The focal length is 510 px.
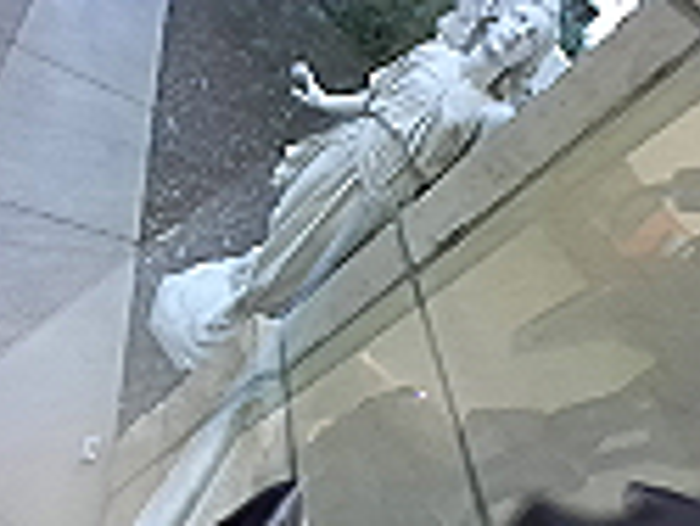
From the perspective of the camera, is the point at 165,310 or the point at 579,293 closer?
the point at 579,293

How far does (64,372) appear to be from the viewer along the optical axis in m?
1.43

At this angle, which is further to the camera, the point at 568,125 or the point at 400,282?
the point at 400,282

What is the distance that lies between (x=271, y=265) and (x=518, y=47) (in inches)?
30.56

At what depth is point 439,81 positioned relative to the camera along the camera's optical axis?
3.554ft

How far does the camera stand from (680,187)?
36.6 centimetres

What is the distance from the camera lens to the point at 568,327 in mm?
402

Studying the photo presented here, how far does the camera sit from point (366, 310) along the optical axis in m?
0.73

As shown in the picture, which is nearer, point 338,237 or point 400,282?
point 400,282

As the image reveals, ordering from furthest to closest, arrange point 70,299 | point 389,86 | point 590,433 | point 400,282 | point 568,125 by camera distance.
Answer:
1. point 70,299
2. point 389,86
3. point 400,282
4. point 568,125
5. point 590,433

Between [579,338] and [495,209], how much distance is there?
0.24 m

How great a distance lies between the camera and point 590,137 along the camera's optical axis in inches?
20.19

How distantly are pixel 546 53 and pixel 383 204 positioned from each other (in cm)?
47.7

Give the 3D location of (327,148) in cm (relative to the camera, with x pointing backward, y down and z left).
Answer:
(-126.0, -28.4, 5.2)

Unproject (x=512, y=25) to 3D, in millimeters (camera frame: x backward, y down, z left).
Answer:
(-1001, -484, -330)

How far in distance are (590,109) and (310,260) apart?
36.16 inches

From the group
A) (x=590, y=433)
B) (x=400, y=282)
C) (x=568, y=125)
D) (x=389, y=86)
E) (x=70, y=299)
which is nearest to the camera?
(x=590, y=433)

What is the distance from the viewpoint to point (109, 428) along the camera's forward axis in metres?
1.40

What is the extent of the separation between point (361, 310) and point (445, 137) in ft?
1.67

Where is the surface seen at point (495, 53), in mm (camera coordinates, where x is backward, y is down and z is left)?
(-1026, -436, -302)

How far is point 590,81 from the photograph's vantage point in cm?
52.9

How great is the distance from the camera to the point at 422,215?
69.4 centimetres

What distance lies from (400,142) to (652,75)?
673 millimetres
